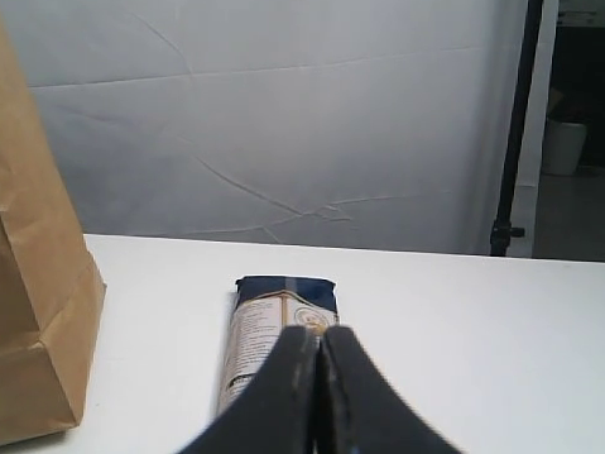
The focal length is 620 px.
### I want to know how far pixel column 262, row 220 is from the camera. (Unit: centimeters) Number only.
106.4

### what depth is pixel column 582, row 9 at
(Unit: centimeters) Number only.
279.1

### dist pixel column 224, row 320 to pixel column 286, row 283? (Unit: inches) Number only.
3.0

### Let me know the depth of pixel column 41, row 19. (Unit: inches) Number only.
37.8

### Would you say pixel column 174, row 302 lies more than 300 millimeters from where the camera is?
yep

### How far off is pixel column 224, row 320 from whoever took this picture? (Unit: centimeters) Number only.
60.1

